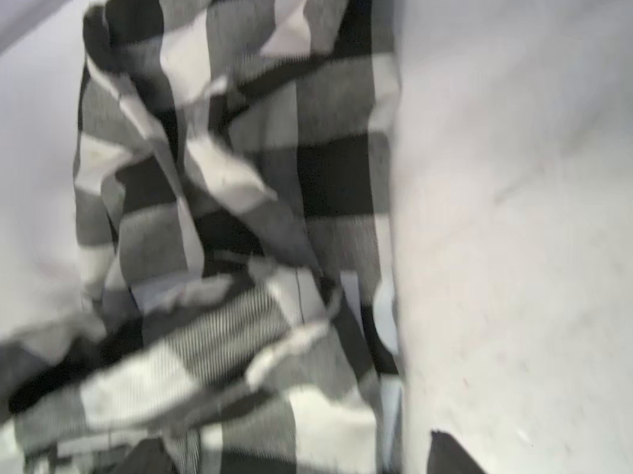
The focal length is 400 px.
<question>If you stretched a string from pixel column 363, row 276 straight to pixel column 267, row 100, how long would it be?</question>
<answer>around 91 mm</answer>
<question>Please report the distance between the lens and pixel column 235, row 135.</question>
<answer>around 197 mm</answer>
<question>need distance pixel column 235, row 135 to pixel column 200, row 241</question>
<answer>around 55 mm</answer>
